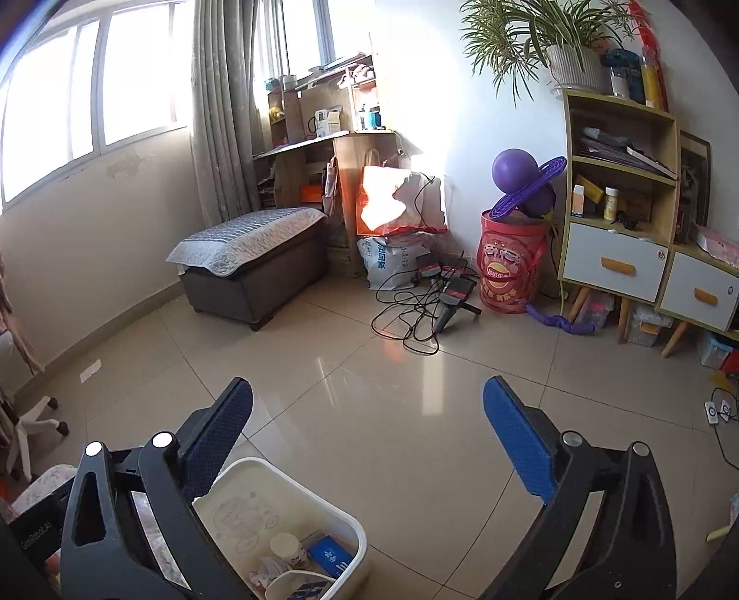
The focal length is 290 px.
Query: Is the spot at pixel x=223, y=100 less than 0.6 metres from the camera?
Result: No
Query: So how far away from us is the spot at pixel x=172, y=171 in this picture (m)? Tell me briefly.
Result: Measured from the camera, the spot at pixel x=172, y=171 is 1.307 metres away.
